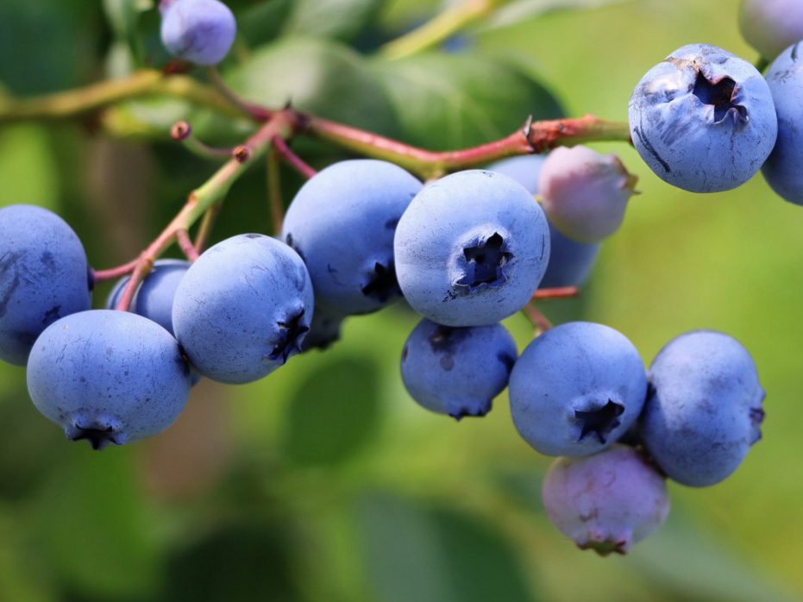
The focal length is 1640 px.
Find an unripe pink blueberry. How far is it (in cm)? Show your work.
Pixel: (605, 498)
Edges: (542, 496), (668, 502)
Size in the image = √((668 - 542)² + (502 - 496)²) = 126 px
Real size ≈ 1.1 cm
Distance = focal length · real size / size in the image = 1640 · 1.1 / 126 = 14.3 cm
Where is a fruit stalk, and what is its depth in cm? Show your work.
Pixel: (207, 197)
Edges: (118, 307), (290, 109)
Size in the image = √((290 - 118)² + (307 - 109)²) = 262 px
Real size ≈ 2.4 cm
Distance = focal length · real size / size in the image = 1640 · 2.4 / 262 = 15.0 cm
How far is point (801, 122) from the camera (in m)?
0.14
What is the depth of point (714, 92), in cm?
13.5
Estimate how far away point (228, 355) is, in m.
0.14
